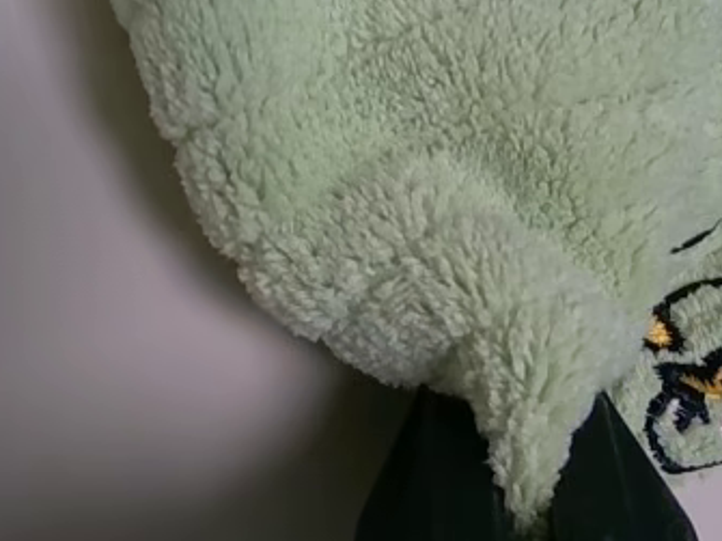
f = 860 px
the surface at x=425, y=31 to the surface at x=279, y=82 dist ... 2cm.
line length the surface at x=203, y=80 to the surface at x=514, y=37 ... 4cm.
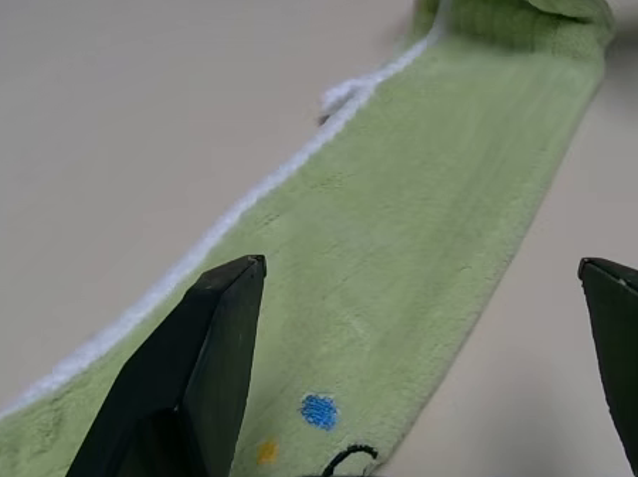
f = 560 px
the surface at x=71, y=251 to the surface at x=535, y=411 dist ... 21cm.
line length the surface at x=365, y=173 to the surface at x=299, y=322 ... 9cm.
